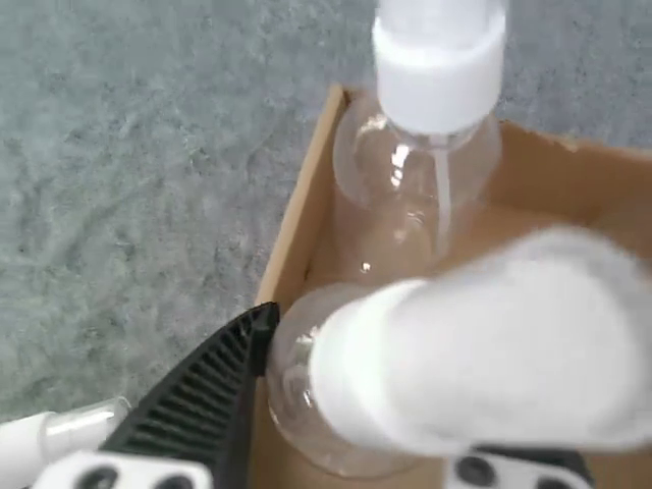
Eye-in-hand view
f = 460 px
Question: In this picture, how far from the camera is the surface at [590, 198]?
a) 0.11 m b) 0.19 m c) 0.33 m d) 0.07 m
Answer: b) 0.19 m

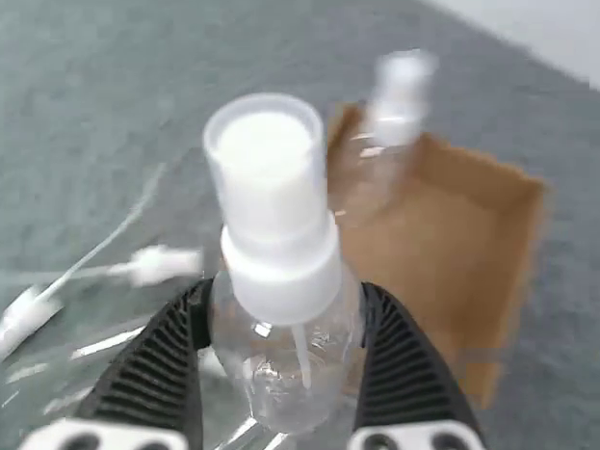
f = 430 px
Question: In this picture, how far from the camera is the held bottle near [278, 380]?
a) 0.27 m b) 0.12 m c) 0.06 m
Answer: b) 0.12 m

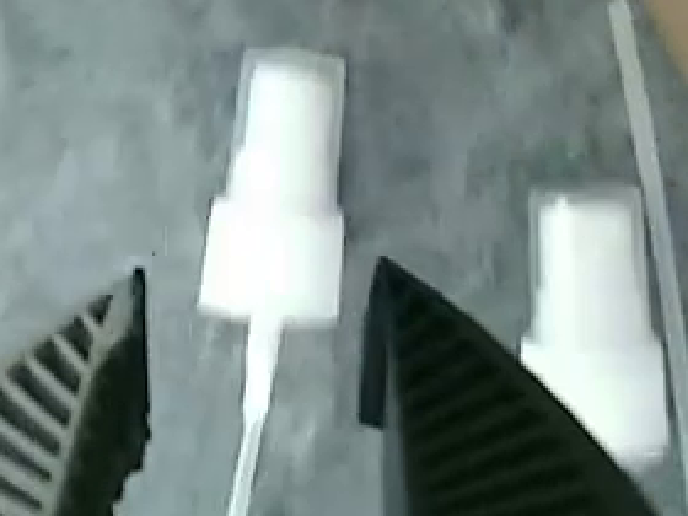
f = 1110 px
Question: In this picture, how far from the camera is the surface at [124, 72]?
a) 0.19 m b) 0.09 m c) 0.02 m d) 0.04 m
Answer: a) 0.19 m

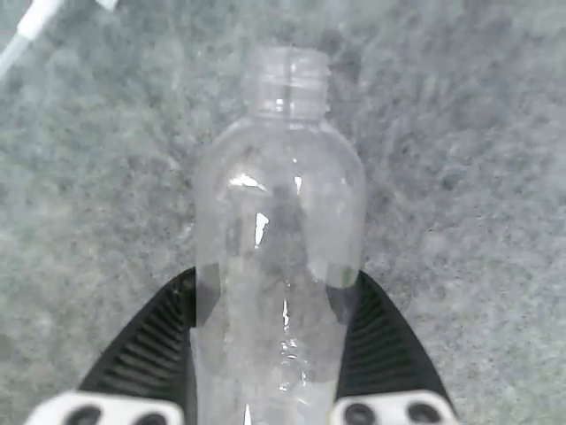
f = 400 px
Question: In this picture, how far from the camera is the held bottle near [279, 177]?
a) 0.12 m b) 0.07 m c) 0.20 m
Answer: a) 0.12 m

